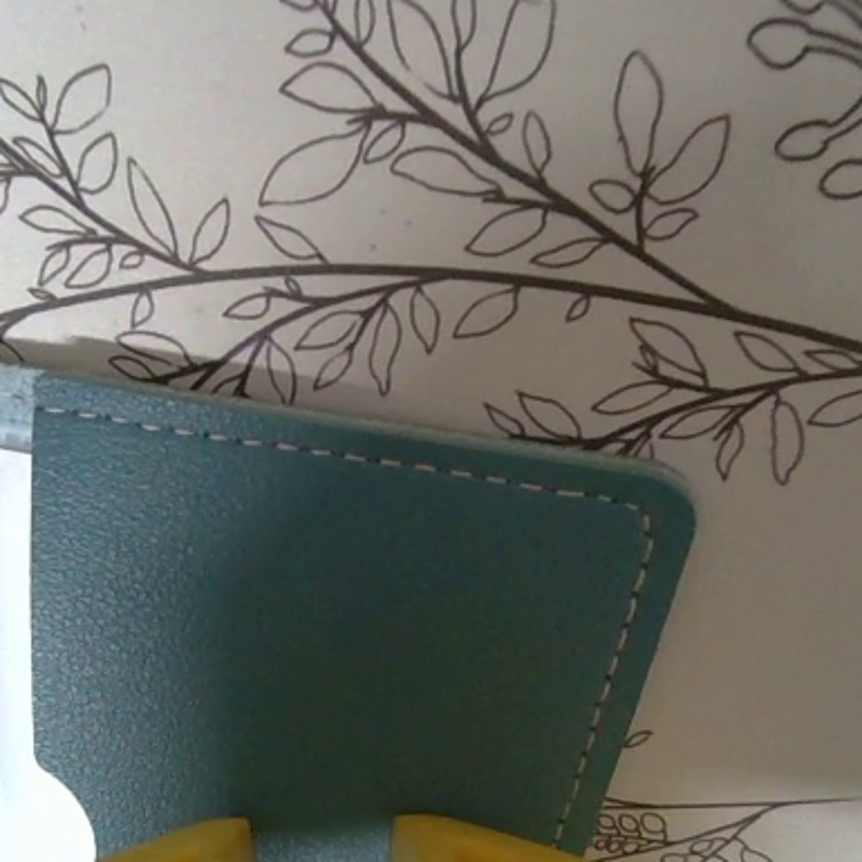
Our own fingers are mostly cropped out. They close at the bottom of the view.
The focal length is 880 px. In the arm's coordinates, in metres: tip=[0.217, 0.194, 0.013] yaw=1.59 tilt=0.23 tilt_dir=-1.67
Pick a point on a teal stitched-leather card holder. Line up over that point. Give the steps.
Teal stitched-leather card holder: at (316, 628)
Going straight down, the gripper lands at: (326, 854)
Error right in the picture ~ 0.000 m
Error up in the picture ~ 0.028 m
Picture right, in the arm's axes = (cos(yaw), sin(yaw)) = (cos(1.59), sin(1.59)) = (-0.019, 1.000)
Picture up, in the arm's axes = (-sin(yaw), cos(yaw)) = (-1.000, -0.019)
Move = error right * picture right + error up * picture up = 0.000 * (-0.019, 1.000) + 0.028 * (-1.000, -0.019) = (-0.028, -0.001) m
New position = tip + move = (0.217, 0.194) + (-0.028, -0.001) = (0.189, 0.193) m
Length of the move = sqrt((-0.028)**2 + (-0.001)**2) = 0.028 m
Lined up before moving (within 0.02 m)? 0.028 >= 0.02, so no
